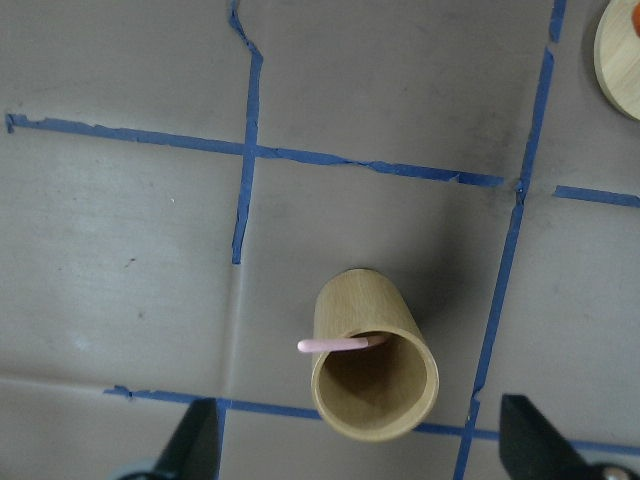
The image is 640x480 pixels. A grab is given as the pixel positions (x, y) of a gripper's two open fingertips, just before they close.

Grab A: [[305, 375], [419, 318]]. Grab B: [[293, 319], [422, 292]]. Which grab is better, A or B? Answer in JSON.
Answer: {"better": "A", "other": "slips"}

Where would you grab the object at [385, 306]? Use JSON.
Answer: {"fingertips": [[307, 374], [434, 350]]}

